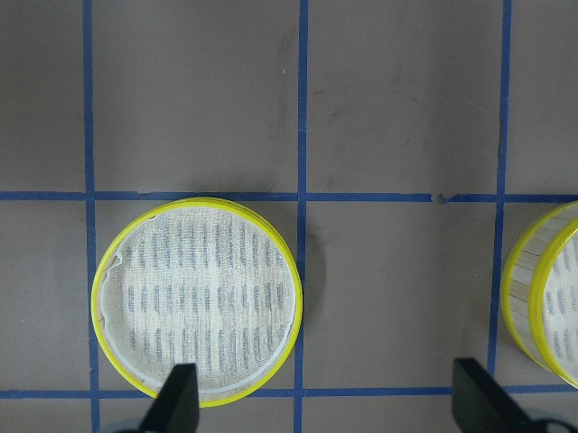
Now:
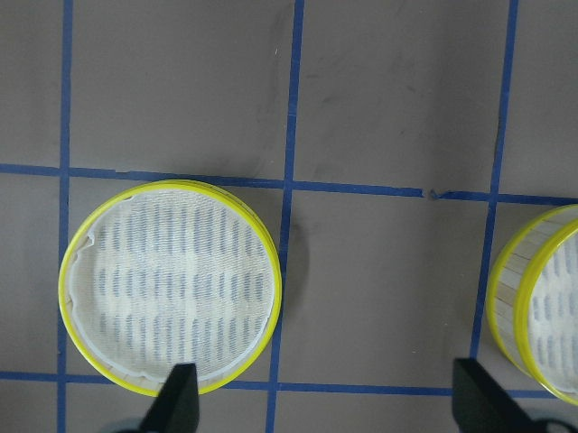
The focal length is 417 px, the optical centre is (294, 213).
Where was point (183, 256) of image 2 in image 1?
[206, 270]
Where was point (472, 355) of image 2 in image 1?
[491, 352]
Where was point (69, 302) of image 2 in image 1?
[102, 319]
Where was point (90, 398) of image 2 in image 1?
[123, 412]
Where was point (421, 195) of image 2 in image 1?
[430, 199]
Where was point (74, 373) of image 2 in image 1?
[107, 388]
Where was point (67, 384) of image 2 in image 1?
[100, 400]
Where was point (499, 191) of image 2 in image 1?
[506, 192]
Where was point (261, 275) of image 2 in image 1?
[281, 285]
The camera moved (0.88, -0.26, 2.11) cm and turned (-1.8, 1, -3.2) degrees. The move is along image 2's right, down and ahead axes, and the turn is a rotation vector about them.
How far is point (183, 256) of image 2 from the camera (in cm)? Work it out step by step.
Match in image 1: (206, 270)
Lens distortion: small
Without the rotation = (206, 270) rotated by (1.8, -1, 3.2) degrees = (196, 252)
Shift in x = 196 - 183 = 13 px
Pixels from centre = 196 - 294 = -98 px
Depth = (focal length * move right - pixels from centre * move ahead) / shift = (417 * 0.88 - (-98) * 2.11) / 13 = (366.96 - (-206.78)) / 13 = 573.74 / 13 = 44.1 cm
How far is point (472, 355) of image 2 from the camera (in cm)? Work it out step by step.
Match in image 1: (491, 352)
Lens distortion: small
Without the rotation = (491, 352) rotated by (1.8, -1, 3.2) degrees = (473, 347)
Shift in y = 347 - 355 = -8 px, too small to triangulate
Depth: about 50.6 cm
